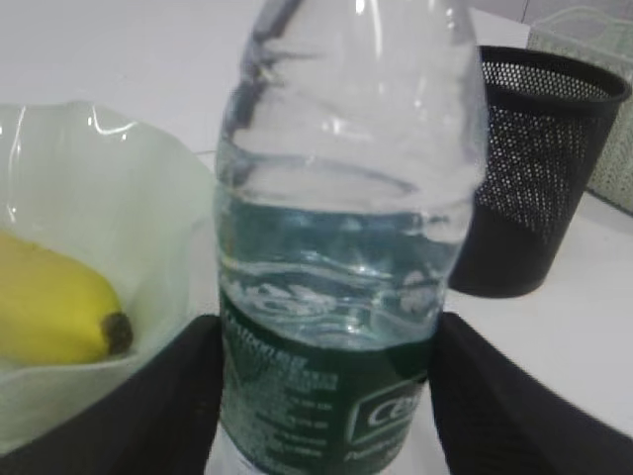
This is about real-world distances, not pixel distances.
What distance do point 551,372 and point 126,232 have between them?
0.204 meters

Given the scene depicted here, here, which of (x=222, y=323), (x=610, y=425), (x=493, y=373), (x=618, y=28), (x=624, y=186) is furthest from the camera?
(x=618, y=28)

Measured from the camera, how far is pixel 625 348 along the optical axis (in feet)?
0.715

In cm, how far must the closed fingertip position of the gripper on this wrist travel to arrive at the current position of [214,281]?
12.1

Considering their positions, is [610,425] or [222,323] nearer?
[222,323]

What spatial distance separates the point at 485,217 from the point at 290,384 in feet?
0.514

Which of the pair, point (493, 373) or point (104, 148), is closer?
point (493, 373)

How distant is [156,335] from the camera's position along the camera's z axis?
202 mm

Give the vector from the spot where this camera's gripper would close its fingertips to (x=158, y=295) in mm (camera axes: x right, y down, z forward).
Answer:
(-72, 1, 94)

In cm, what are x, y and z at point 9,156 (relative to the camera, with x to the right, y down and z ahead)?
(-16.0, -3.4, 25.6)

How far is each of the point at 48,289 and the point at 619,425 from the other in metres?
0.213

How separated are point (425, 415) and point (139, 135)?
191mm

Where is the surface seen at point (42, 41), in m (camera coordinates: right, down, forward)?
(-0.289, -0.190, 0.517)

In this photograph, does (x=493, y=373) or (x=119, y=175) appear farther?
(x=119, y=175)

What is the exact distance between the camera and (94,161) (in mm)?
257

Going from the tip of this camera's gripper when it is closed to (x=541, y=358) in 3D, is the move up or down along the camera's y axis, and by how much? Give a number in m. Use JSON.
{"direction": "down", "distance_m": 0.027}

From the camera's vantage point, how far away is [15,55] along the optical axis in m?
0.472

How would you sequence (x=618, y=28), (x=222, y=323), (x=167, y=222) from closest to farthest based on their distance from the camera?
(x=222, y=323), (x=167, y=222), (x=618, y=28)

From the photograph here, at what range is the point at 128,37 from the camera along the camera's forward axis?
1.831 feet

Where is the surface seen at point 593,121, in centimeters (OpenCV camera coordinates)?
(11.0, -4.0, 19.4)

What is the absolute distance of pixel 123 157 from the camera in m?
0.253

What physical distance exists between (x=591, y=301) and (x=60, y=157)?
0.925 ft

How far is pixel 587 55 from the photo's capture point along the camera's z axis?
0.315 metres

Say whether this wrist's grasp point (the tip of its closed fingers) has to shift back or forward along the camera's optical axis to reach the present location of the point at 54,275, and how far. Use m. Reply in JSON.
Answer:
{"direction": "forward", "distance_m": 0.051}

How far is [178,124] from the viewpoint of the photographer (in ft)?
1.251

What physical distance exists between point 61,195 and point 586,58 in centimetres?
32.5

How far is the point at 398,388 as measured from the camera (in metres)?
0.099
